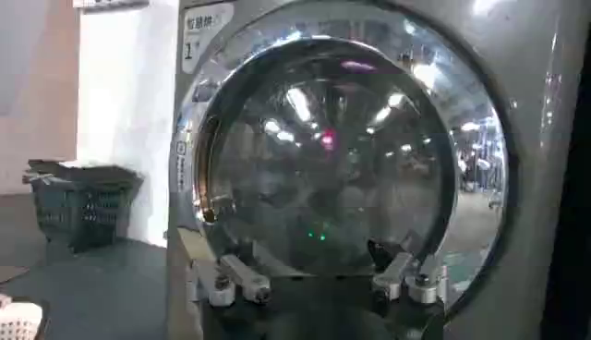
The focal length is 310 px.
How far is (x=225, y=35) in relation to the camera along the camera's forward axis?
0.58 m

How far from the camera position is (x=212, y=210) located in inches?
22.41

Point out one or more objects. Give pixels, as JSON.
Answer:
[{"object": "door", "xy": [323, 165]}]
